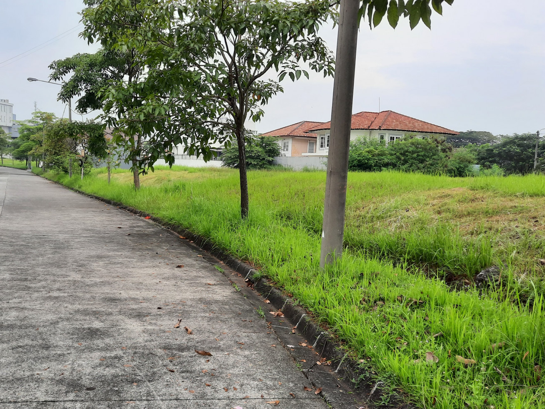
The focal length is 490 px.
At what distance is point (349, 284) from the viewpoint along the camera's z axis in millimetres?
5253

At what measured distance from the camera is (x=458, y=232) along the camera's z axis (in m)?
6.88

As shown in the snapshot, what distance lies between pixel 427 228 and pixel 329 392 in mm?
4586

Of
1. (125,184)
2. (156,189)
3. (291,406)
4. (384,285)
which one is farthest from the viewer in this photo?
(125,184)

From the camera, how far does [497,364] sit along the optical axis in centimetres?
346

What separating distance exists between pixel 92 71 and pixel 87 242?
1182 centimetres

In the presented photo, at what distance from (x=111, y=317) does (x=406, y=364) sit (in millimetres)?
2913

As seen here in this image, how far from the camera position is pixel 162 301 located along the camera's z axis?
5524 millimetres

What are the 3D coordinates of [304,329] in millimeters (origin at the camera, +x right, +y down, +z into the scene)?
(300, 1192, 4680)

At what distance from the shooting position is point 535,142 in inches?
1261

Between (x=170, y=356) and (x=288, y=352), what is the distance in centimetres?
101

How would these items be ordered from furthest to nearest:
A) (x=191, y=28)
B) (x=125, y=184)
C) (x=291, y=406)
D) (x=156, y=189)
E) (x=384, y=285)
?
(x=125, y=184), (x=156, y=189), (x=191, y=28), (x=384, y=285), (x=291, y=406)

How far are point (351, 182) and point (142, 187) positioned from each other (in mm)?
10317

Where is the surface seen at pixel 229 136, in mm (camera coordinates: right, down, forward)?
(-906, -1414, 10090)

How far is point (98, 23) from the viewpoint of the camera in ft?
33.1

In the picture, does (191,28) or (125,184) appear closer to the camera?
(191,28)

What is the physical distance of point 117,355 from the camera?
390 cm

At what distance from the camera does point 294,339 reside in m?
4.57

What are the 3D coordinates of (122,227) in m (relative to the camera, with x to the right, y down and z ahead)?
(-3.75, 0.56, 12.01)

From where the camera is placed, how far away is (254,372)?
3738 millimetres

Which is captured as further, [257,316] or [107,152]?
[107,152]

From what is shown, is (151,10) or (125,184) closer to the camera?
(151,10)

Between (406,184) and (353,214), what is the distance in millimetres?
2895
